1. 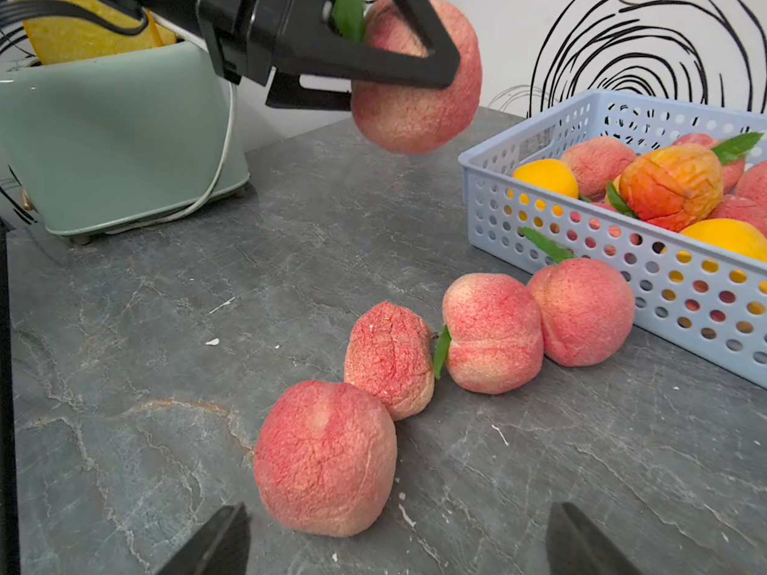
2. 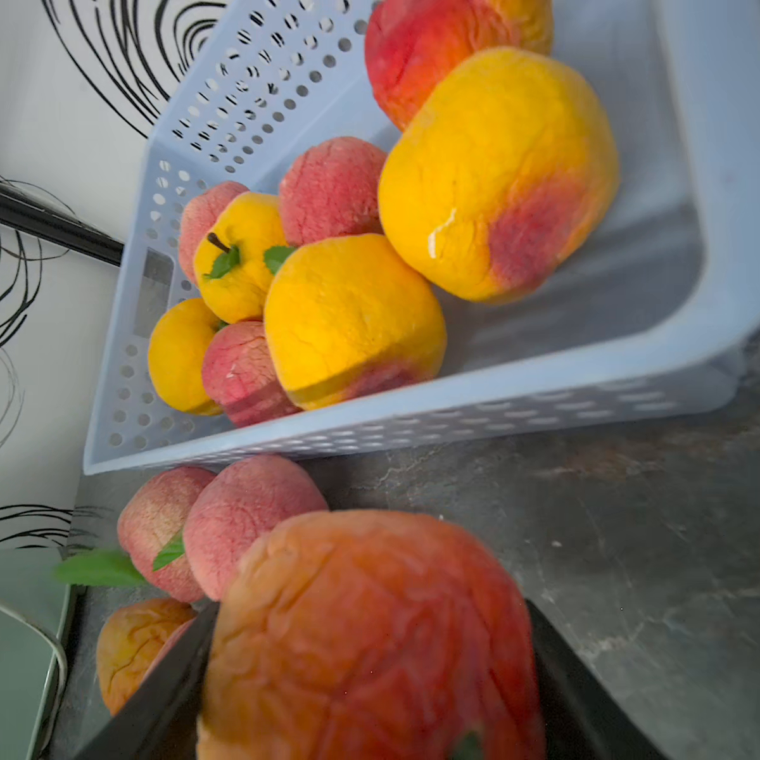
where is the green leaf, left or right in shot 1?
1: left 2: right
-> 2: right
